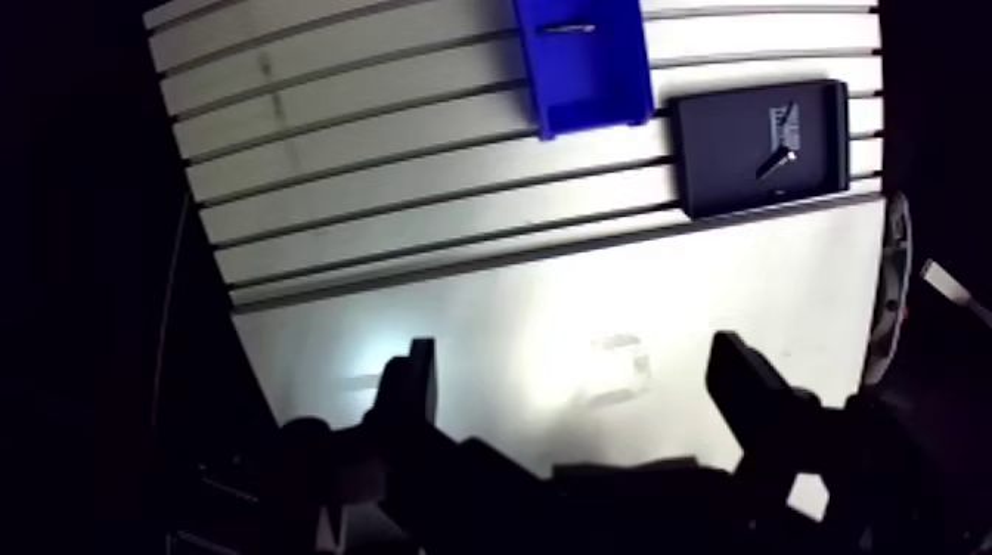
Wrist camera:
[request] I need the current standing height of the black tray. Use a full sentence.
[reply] The black tray rises 24 millimeters from the work surface.
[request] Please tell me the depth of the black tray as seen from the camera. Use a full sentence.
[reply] The depth of the black tray is 537 millimeters.
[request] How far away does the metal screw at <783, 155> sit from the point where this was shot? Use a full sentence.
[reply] From the lens, the metal screw at <783, 155> is about 535 millimeters away.
